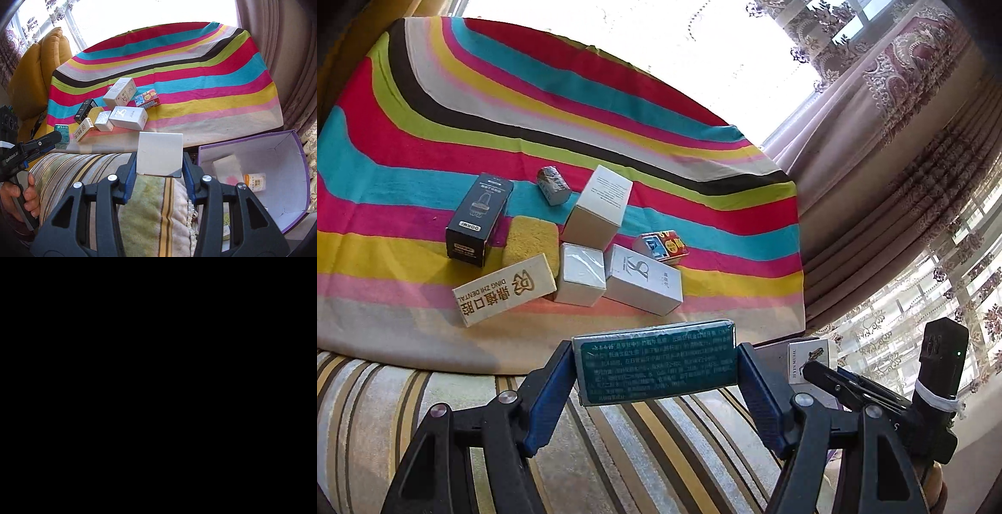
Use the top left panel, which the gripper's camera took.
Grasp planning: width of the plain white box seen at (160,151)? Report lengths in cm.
About 4.0 cm across.

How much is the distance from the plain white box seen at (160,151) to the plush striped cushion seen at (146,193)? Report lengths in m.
I'd say 0.077 m.

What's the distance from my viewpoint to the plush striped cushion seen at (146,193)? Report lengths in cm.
I'd say 13.7 cm.

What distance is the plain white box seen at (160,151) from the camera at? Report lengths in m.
Roughly 0.102 m.

